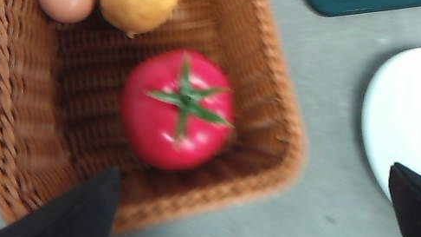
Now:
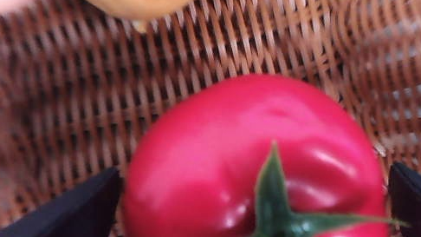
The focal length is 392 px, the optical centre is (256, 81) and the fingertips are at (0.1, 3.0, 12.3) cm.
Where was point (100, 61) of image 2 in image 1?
[104, 56]
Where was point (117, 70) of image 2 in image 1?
[111, 61]
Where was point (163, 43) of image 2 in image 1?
[136, 52]
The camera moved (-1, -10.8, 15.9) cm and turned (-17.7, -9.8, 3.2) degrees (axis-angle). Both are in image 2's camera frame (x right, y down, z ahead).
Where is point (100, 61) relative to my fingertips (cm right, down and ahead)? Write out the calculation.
Same point in image 1: (104, 56)
Lens distortion: small
Corrected for the turn = (104, 56) rotated by (17.7, 9.8, -3.2) degrees = (166, -61)
Parallax in y = -61 - 61 = -122 px
Pixels from centre = -61 - 81 = -142 px
Depth = (focal length * move down - pixels from centre * move ahead) / parallax = (392 * (-10.8) - (-142) * 15.9) / (-122) = (-4233.6 - (-2257.8)) / (-122) = -1975.8 / (-122) = 16.2 cm
Right of the camera = (x - centre x) * depth / focal length = (100 - 256) * 16.2 / 392 = -6.4 cm
Down from the camera = (y - centre y) * depth / focal length = (61 - 81) * 16.2 / 392 = -0.8 cm
Offset = (right, down, depth) - fingertips = (-6.4, -0.8, 16.2) - (0.1, 3.0, 12.3) = (-6.5, -3.8, 3.9) cm
Between the fingers? no
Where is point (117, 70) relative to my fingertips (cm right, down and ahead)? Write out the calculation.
Same point in image 1: (111, 61)
Lens distortion: small
Corrected for the turn = (111, 61) rotated by (17.7, 9.8, -3.2) degrees = (173, -56)
Parallax in y = -56 - 70 = -126 px
Pixels from centre = -56 - 81 = -137 px
Depth = (focal length * move down - pixels from centre * move ahead) / parallax = (392 * (-10.8) - (-137) * 15.9) / (-126) = (-4233.6 - (-2178.3)) / (-126) = -2055.3 / (-126) = 16.3 cm
Right of the camera = (x - centre x) * depth / focal length = (117 - 256) * 16.3 / 392 = -5.8 cm
Down from the camera = (y - centre y) * depth / focal length = (70 - 81) * 16.3 / 392 = -0.5 cm
Offset = (right, down, depth) - fingertips = (-5.8, -0.5, 16.3) - (0.1, 3.0, 12.3) = (-5.9, -3.5, 4.0) cm
Between the fingers? no
